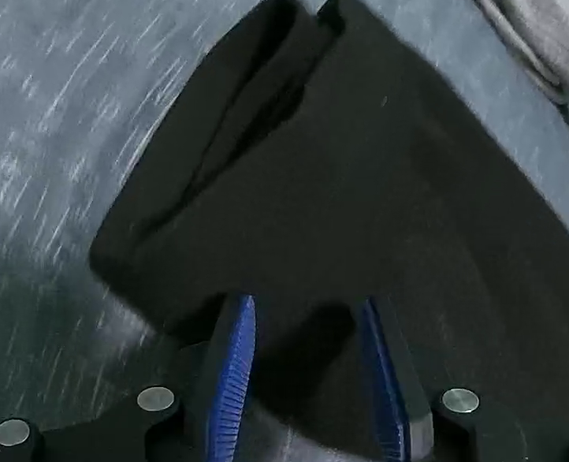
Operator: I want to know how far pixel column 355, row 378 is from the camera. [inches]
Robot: Estimated at 6.6 in.
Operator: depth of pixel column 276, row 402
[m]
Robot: Estimated at 0.160 m.
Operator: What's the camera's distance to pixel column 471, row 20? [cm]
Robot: About 37.2 cm from the camera.
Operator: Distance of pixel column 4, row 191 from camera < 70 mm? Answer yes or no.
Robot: No.
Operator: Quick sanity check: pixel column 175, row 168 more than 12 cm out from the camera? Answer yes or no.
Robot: Yes.
